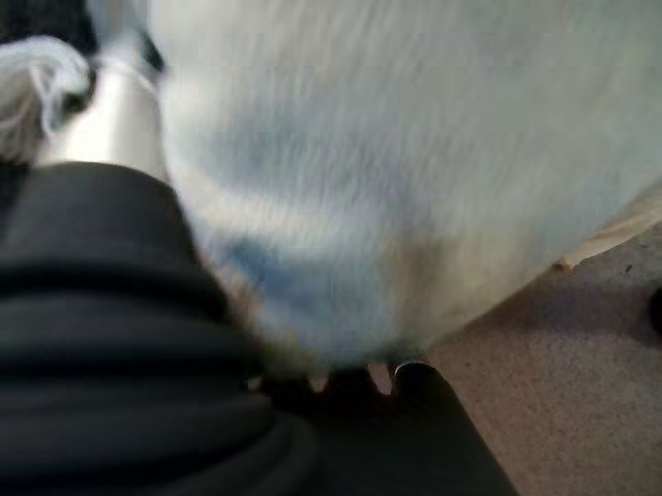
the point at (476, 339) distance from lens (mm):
296
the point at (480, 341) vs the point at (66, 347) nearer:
point at (66, 347)
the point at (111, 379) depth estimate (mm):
41
